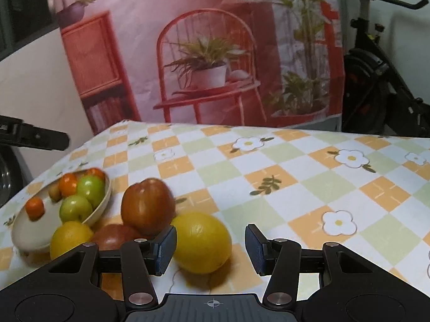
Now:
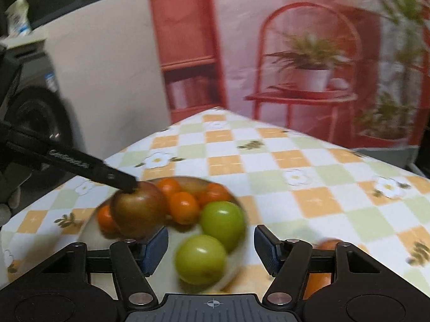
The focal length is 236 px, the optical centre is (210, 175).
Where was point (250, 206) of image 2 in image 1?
[124, 181]
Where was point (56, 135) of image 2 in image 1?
[7, 173]
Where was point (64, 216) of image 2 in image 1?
[10, 219]
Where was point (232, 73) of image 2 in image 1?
[138, 88]
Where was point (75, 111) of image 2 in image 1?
[20, 149]
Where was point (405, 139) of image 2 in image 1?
[324, 110]
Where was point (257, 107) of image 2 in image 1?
[167, 113]
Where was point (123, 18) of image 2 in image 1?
[47, 57]
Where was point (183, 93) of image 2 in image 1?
[100, 115]
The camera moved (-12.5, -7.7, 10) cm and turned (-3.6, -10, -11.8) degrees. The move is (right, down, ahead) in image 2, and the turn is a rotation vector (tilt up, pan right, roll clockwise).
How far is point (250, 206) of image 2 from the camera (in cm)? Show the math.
Match in image 1: (124, 181)
Lens distortion: too large to triangulate
Depth ~ 29.7 cm
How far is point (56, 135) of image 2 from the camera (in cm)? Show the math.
Match in image 1: (7, 173)
Lens distortion: too large to triangulate
Depth ~ 98.8 cm
